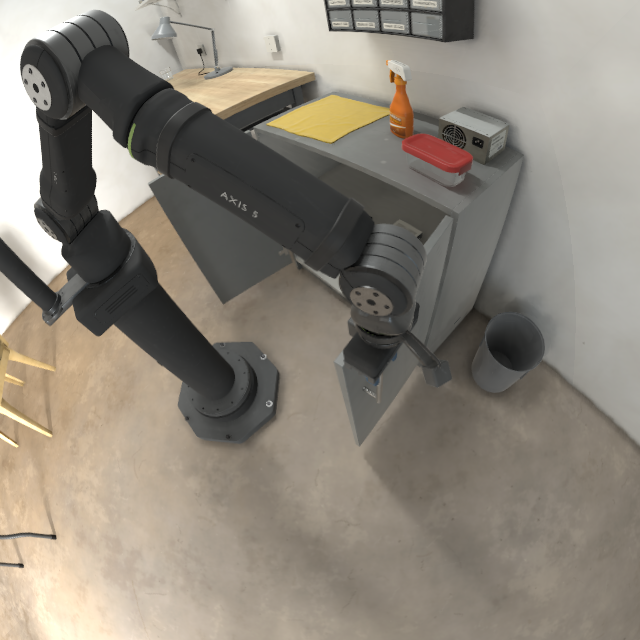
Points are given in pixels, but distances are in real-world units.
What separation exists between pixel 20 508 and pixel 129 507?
0.96m

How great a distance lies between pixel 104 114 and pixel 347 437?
1203 millimetres

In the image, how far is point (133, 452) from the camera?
1.25 meters

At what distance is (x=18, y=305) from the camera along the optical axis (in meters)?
1.93

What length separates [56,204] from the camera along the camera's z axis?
393mm

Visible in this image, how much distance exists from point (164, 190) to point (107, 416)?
3.803 ft

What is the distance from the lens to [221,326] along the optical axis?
60.98 inches

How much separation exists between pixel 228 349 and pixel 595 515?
176.1 cm

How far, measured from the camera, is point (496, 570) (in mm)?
805

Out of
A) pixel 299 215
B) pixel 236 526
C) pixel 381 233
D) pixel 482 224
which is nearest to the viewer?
pixel 299 215

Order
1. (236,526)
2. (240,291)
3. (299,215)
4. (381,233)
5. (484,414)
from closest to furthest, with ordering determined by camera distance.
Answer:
1. (299,215)
2. (381,233)
3. (236,526)
4. (484,414)
5. (240,291)

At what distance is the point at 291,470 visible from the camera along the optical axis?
1.15 m

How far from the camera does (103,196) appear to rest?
6.782 ft

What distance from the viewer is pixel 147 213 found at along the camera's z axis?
2.26 meters

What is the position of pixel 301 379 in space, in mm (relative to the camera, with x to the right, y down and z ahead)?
(-77, 248, 1342)

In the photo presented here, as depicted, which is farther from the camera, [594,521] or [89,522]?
[89,522]

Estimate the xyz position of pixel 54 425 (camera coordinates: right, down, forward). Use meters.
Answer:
(-1.536, 0.610, 1.373)

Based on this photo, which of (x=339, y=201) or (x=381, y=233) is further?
(x=381, y=233)

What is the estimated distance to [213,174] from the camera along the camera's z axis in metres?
0.24

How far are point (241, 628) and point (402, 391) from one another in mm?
1163

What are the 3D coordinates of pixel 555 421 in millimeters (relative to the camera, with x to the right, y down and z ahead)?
(970, 418, 1051)

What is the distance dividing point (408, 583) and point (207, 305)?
5.111 ft

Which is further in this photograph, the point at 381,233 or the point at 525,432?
the point at 525,432
